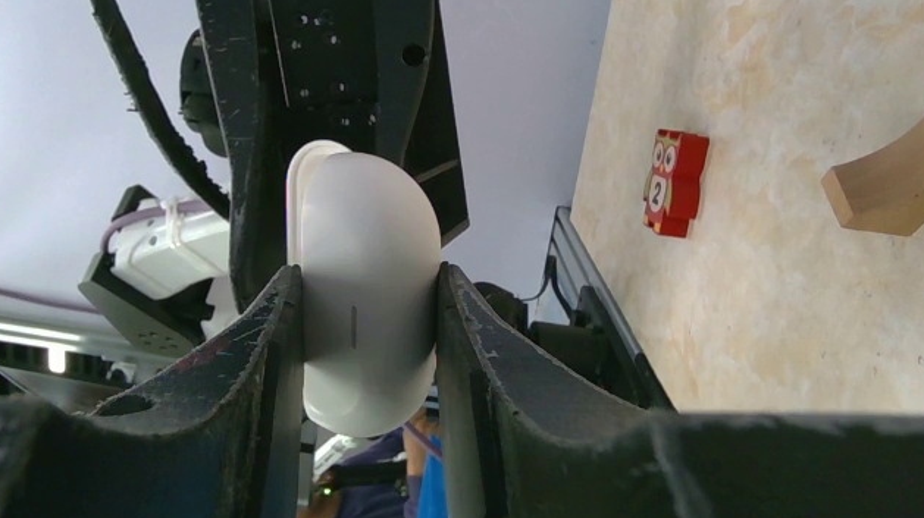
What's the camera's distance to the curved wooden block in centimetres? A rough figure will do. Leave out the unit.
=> 22
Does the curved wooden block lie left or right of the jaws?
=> right
